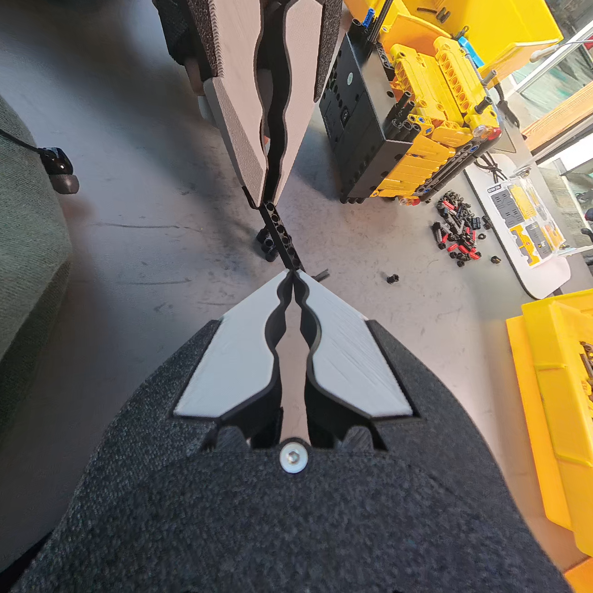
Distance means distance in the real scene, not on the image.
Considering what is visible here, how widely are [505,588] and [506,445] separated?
27.4 cm

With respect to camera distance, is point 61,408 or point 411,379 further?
point 61,408

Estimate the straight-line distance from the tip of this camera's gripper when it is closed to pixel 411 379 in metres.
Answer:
0.095

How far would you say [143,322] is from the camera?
0.140m

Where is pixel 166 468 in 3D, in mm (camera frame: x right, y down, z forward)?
(-26, 34, 50)

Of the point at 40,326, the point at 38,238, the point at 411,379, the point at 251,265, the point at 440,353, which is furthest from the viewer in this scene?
the point at 440,353

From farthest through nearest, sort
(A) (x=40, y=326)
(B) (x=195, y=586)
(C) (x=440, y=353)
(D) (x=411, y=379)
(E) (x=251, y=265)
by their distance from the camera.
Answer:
(C) (x=440, y=353) > (E) (x=251, y=265) > (A) (x=40, y=326) > (D) (x=411, y=379) > (B) (x=195, y=586)

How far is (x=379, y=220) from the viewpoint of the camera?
9.71 inches

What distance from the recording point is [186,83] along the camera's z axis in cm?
19.6

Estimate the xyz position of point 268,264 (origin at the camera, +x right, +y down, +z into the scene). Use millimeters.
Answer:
(-20, -23, 182)

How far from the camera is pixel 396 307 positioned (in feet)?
0.734

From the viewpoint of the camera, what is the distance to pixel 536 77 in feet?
9.033

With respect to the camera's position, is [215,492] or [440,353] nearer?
[215,492]

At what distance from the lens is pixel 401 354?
3.20 inches

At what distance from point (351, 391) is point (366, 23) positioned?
0.253 m

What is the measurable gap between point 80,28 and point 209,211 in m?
0.153

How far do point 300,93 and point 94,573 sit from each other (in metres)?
0.190

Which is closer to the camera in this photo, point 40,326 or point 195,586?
point 195,586

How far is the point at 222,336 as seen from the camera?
3.46 inches

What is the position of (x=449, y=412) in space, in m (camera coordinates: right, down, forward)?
(0.040, 0.030, 0.064)

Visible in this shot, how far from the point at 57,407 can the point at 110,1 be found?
0.285 metres

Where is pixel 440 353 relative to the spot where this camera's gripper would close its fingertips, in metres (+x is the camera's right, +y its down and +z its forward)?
(0.134, 0.067, 0.078)

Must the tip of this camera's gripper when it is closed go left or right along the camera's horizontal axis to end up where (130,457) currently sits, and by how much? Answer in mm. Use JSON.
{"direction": "left", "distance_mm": 37}

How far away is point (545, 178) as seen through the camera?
251.3 centimetres

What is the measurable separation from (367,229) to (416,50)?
5.93 inches

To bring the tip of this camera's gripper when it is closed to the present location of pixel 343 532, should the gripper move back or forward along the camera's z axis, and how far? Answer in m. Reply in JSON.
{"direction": "back", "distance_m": 0.111}

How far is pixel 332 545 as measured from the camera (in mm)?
41
